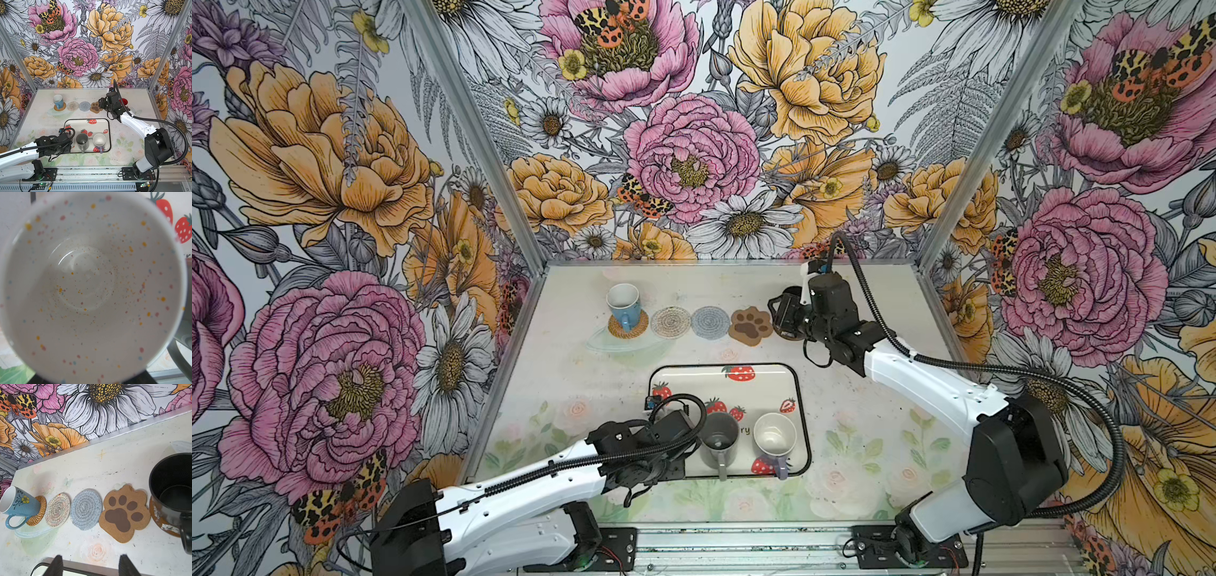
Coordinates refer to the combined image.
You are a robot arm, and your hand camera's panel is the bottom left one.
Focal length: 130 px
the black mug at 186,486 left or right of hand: right
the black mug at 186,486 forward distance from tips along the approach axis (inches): 6.1
